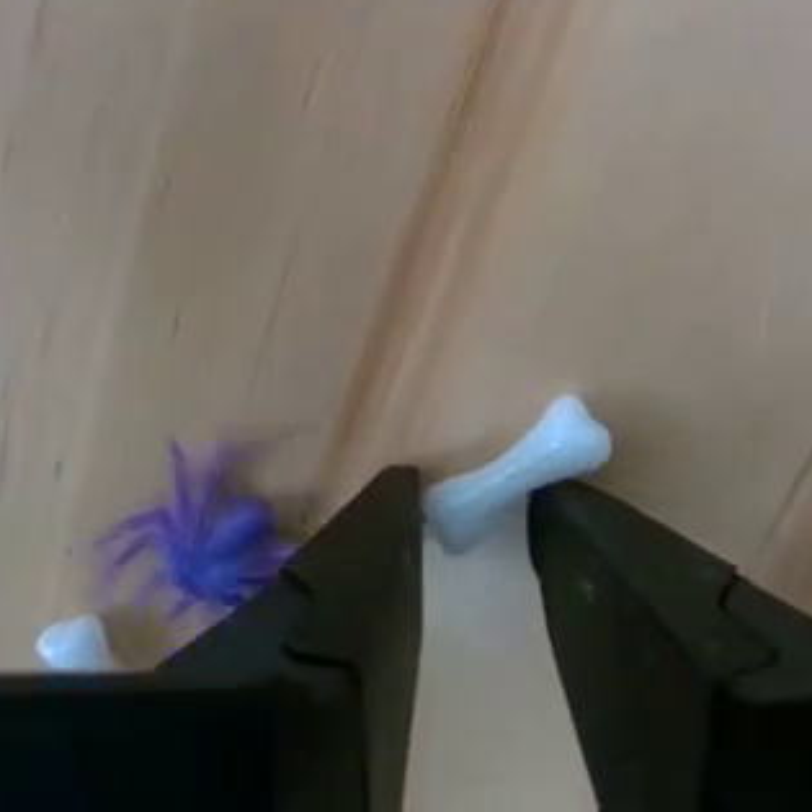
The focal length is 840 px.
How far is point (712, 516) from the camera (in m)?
0.103
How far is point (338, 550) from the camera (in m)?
0.079
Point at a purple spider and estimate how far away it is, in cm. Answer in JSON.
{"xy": [210, 532], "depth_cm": 11.0}
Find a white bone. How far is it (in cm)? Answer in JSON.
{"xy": [73, 645], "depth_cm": 11.6}
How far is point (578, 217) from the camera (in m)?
0.094
